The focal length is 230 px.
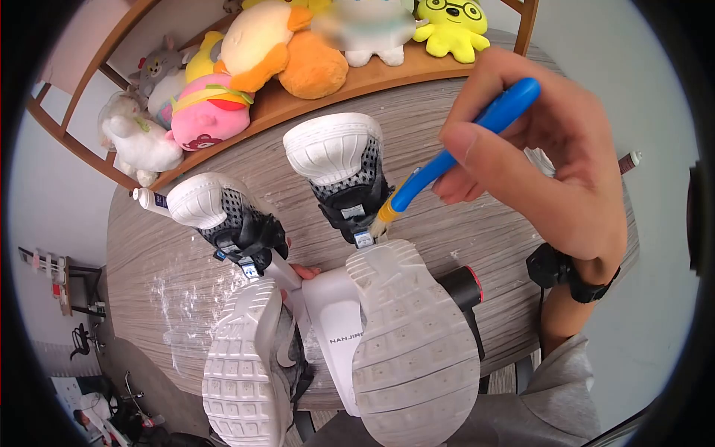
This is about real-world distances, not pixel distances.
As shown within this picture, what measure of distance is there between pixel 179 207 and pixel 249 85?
0.257 m

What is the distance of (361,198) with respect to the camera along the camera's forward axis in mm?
186

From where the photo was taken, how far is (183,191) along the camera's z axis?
138 mm

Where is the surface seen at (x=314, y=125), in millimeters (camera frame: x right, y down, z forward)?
(-27, -58, 132)

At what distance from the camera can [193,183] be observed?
142 mm

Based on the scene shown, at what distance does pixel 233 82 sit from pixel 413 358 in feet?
1.415

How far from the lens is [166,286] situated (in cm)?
39.5

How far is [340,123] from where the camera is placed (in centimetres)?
13.4

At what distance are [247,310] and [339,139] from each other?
0.167 metres

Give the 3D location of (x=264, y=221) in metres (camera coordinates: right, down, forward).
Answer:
(-0.095, 0.002, 0.219)

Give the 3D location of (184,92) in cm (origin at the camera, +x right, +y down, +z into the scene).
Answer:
(-31.7, -23.3, 27.8)

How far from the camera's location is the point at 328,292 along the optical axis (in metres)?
0.279

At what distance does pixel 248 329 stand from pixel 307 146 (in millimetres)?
155

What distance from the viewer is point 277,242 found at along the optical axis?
9.62 inches

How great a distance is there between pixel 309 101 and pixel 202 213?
0.303m

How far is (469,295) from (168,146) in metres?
0.574

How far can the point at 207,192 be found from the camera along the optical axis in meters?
0.149

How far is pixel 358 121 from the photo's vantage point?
0.143m
